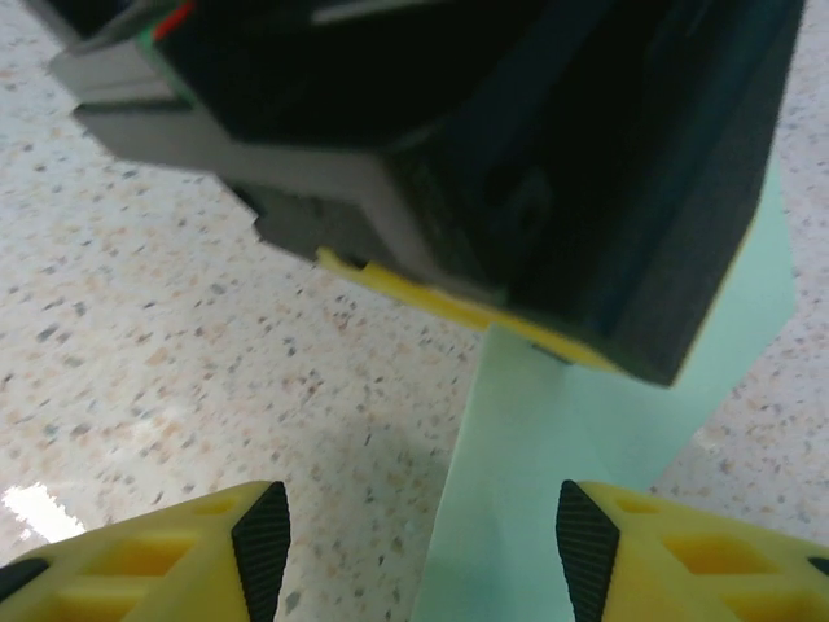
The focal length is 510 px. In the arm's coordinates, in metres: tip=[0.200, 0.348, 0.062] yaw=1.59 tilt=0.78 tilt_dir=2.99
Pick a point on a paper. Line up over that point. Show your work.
Paper: pixel (548, 421)
Going straight down, the gripper lands at: (393, 495)
Gap right in the picture ≈ 0.047 m
Gap up in the picture ≈ 0.020 m
Picture right, in the arm's axes = (cos(yaw), sin(yaw)) = (cos(1.59), sin(1.59)) = (-0.019, 1.000)
Picture up, in the arm's axes = (-sin(yaw), cos(yaw)) = (-1.000, -0.019)
Move = gap right × picture right + gap up × picture up = 0.047 × (-0.019, 1.000) + 0.020 × (-1.000, -0.019) = (-0.021, 0.047) m
Goal = tip + move = (0.200, 0.348) + (-0.021, 0.047) = (0.179, 0.395) m
Length of the move = √((-0.021)² + 0.047²) = 0.051 m
Lined up already (within 0.02 m)? 0.051 ≥ 0.02, so no
